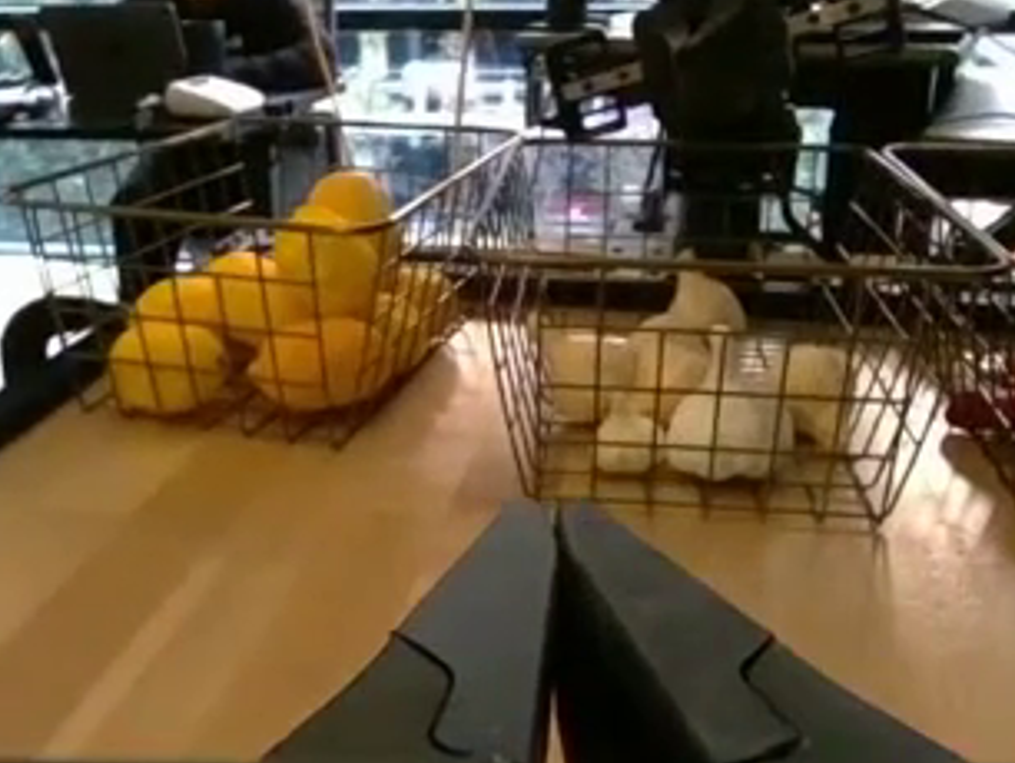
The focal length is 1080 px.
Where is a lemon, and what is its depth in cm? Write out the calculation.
Location: (164, 356)
Edges: (111, 368), (227, 368)
Span in the image = 227 − 111 = 116 px
Actual span ≈ 6.3 cm
Distance = focal length × actual span / span in the image = 1080 × 6.3 / 116 = 58.7 cm
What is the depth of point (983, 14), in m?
1.225
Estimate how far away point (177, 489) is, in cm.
50.8
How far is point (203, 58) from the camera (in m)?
2.369
